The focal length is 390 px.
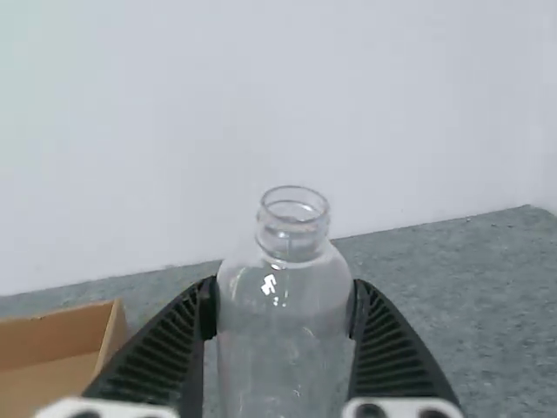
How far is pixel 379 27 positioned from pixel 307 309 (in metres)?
0.454

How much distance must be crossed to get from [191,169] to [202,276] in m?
0.135

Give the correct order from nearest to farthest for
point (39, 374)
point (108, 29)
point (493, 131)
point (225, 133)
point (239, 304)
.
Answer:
point (239, 304)
point (39, 374)
point (108, 29)
point (225, 133)
point (493, 131)

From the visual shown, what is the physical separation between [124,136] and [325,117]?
0.244 meters

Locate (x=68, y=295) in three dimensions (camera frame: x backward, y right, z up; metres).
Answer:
(-0.472, -0.262, -0.103)

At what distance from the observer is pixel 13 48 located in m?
0.400

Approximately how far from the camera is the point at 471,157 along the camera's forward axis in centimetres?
57.5

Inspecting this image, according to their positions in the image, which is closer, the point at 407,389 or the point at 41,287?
the point at 407,389

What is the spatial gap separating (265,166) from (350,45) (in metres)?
0.179

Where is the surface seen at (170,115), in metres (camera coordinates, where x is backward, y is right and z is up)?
(-0.457, -0.136, 0.110)

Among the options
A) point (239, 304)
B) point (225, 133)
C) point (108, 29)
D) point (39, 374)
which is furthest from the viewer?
point (225, 133)

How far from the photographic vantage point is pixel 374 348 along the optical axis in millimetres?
96

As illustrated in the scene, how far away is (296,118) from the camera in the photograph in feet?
1.617

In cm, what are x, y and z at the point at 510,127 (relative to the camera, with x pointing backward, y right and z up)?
(-57.3, 32.5, 11.9)

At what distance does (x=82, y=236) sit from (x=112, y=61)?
209mm

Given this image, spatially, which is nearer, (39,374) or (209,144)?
(39,374)

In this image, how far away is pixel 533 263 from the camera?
1.599 feet

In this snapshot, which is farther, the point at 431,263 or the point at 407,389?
the point at 431,263

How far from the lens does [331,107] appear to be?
499 millimetres

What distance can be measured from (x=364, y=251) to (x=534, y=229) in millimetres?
254

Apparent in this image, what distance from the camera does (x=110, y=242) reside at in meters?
0.490

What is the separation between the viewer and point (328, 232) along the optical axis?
56.2 cm

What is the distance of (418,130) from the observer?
539mm
